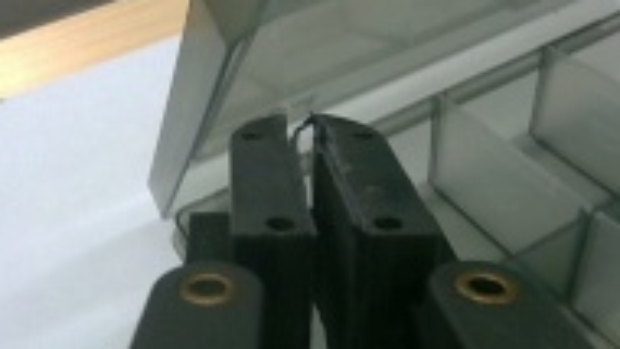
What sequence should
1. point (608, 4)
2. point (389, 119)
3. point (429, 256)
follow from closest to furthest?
point (429, 256) → point (389, 119) → point (608, 4)

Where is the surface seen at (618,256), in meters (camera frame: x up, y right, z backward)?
(-0.021, 0.081, -0.196)

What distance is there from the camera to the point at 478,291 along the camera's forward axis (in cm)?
7.5

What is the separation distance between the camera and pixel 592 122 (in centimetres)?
25.7

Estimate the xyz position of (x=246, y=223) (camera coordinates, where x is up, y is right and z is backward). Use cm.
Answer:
(-0.6, -0.8, -8.2)

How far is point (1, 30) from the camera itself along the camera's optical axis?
1733 millimetres

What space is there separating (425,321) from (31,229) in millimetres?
224

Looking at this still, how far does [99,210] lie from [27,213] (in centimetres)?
2.9

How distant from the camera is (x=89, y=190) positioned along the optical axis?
10.96 inches

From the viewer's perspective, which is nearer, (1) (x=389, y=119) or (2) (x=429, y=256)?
(2) (x=429, y=256)

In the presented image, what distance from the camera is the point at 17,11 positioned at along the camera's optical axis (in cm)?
181.1

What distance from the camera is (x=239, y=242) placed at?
80mm

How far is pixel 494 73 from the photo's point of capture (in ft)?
0.854

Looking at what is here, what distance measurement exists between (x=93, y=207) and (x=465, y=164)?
0.458 feet

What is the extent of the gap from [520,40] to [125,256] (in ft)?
0.528

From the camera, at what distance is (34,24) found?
1750mm

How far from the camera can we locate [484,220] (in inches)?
9.74

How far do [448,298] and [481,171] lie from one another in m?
0.171

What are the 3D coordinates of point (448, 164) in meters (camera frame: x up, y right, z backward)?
(0.004, 0.047, -0.252)

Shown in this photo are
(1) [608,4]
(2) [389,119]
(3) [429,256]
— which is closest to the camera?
(3) [429,256]

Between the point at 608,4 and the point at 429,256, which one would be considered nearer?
the point at 429,256

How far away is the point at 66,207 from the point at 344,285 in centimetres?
21.3
